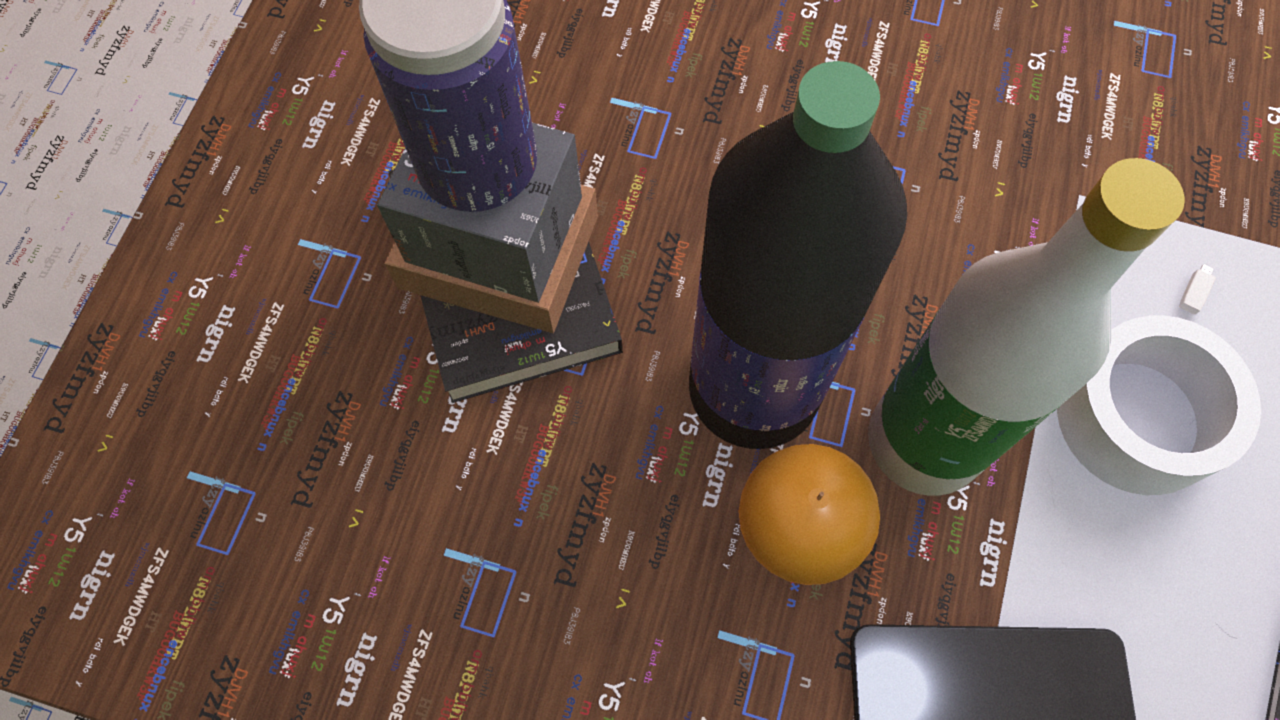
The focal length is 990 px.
Between the point at <434, 184> and the bottle at <1018, 336>, the one closer to the camera is the bottle at <1018, 336>.
Looking through the camera, the point at <549, 272> is about 61 cm away.
The plug at <1197, 290> sits 67 cm from the camera.
The estimated distance from the point at <1071, 669> to the plug at <1197, 290> is 27 cm.
Judging by eye, the point at <458, 15> is 44 cm from the camera.
The direct distance between the bottle at <1018, 336> and the point at <434, 184> works out to 30 cm.
The point at <1071, 669> appears at a camera distance of 58 cm.
